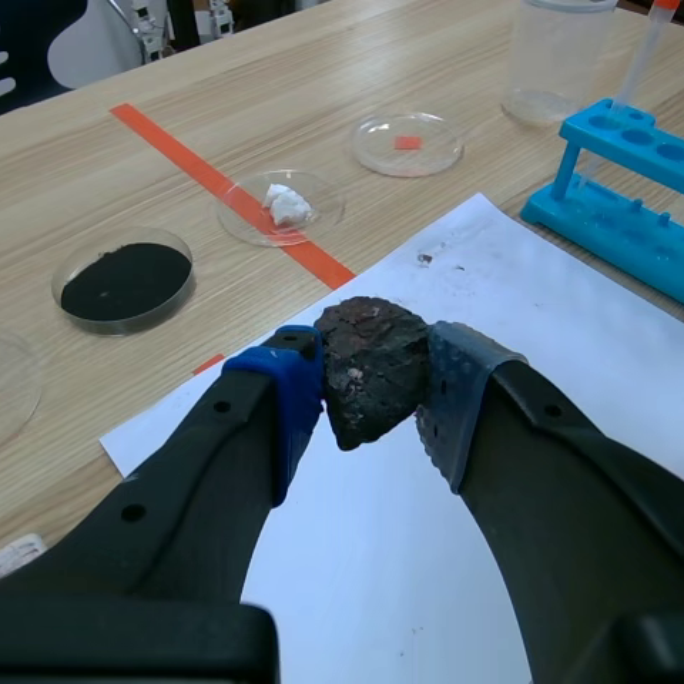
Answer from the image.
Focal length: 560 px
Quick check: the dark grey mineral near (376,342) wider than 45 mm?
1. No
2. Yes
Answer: 1
